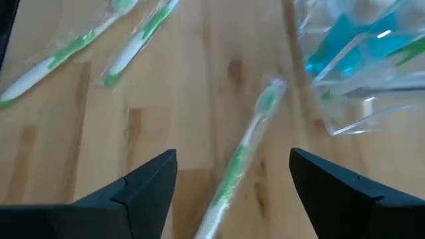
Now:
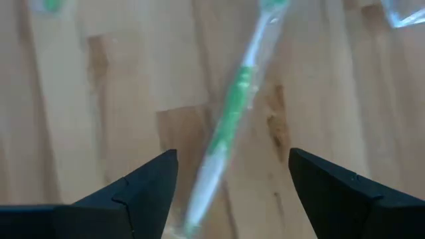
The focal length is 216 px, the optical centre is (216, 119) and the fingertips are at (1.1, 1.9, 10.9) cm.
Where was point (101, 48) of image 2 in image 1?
[139, 118]
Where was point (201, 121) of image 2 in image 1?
[207, 181]
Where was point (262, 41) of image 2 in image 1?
[255, 131]
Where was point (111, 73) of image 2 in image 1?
[142, 138]
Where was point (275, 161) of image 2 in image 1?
[258, 218]
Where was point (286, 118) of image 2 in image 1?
[267, 184]
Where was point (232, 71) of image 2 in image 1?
[233, 148]
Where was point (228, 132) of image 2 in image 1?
[228, 189]
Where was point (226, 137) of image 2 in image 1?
[226, 193]
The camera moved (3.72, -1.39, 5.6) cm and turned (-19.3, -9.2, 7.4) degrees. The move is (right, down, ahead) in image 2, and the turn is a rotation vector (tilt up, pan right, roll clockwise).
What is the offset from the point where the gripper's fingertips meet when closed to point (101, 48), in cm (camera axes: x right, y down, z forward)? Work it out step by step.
Same point in image 1: (139, 118)
Lens distortion: small
With the camera's turn undone = (139, 118) rotated by (19.3, 9.2, -7.4) degrees = (169, 52)
Parallax in x = 169 - 101 = 68 px
Pixels from centre = 169 - 216 = -47 px
Depth = (focal length · move right - pixels from centre · move ahead) / parallax = (216 · 3.72 - (-47) · 5.6) / 68 = (803.52 - (-263.2)) / 68 = 1066.72 / 68 = 15.7 cm
Right of the camera = (x - centre x) · depth / focal length = (101 - 216) · 15.7 / 216 = -8.4 cm
Down from the camera = (y - centre y) · depth / focal length = (48 - 119) · 15.7 / 216 = -5.2 cm
From the fingertips = (right, down, depth) - fingertips = (-8.4, -5.2, 15.7) - (1.1, 1.9, 10.9) = (-9.5, -7.1, 4.8) cm
Would the fingertips close on that exact spot? no
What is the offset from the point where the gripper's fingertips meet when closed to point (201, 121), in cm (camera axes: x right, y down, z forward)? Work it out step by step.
Same point in image 1: (207, 181)
Lens distortion: small
With the camera's turn undone = (207, 181) rotated by (19.3, 9.2, -7.4) degrees = (245, 105)
Parallax in x = 245 - 201 = 44 px
Pixels from centre = 245 - 216 = 29 px
Depth = (focal length · move right - pixels from centre · move ahead) / parallax = (216 · 3.72 - 29 · 5.6) / 44 = (803.52 - 162.4) / 44 = 641.12 / 44 = 14.6 cm
Right of the camera = (x - centre x) · depth / focal length = (201 - 216) · 14.6 / 216 = -1.0 cm
Down from the camera = (y - centre y) · depth / focal length = (121 - 119) · 14.6 / 216 = 0.1 cm
From the fingertips = (right, down, depth) - fingertips = (-1.0, 0.1, 14.6) - (1.1, 1.9, 10.9) = (-2.1, -1.8, 3.7) cm
Would the fingertips close on that exact spot? no
